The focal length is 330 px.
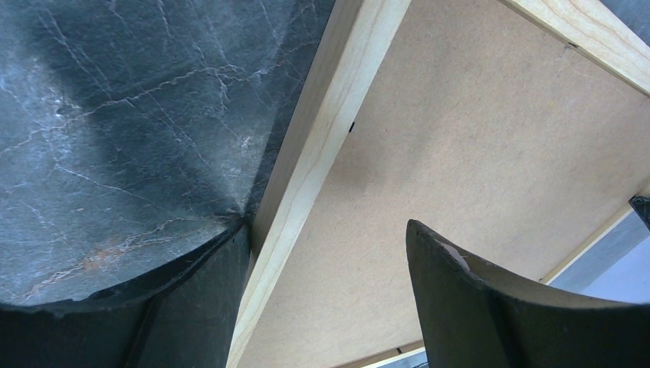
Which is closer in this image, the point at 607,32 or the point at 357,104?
the point at 357,104

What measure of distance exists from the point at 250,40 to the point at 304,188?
57mm

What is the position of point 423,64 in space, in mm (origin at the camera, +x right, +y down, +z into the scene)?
(35, -45, 123)

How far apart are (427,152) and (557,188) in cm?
16.4

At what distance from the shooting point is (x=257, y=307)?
0.173 m

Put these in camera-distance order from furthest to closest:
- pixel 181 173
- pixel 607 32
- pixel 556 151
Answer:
pixel 556 151 > pixel 607 32 > pixel 181 173

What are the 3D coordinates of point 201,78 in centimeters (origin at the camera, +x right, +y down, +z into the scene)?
(-3.9, -3.2, 10.0)

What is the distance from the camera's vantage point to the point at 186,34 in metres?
0.091

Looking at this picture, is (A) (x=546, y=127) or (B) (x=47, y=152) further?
(A) (x=546, y=127)

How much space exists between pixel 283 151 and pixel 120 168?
0.055 metres

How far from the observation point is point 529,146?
19.5cm

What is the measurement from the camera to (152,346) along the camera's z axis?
67mm

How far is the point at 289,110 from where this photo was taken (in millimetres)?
119

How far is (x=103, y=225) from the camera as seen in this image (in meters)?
0.118

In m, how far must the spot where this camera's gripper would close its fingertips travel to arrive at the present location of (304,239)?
0.018

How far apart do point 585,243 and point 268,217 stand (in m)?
0.432

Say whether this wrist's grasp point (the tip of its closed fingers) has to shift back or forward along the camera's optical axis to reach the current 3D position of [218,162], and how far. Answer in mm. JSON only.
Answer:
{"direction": "back", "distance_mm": 28}

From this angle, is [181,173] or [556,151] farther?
[556,151]

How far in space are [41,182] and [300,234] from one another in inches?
3.81

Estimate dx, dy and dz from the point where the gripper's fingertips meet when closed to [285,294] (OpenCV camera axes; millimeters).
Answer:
(-24, 44, 40)

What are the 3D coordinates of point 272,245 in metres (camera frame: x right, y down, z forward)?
(-0.025, 0.026, 0.144)

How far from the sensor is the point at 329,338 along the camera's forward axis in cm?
25.9

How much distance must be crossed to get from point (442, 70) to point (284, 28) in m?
0.064

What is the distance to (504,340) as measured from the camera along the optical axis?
0.064m

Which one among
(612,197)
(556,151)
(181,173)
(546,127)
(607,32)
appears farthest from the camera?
(612,197)

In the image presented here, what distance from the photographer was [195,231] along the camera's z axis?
13.9cm

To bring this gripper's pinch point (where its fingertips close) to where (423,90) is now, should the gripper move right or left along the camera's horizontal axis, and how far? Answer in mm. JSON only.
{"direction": "right", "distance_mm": 39}
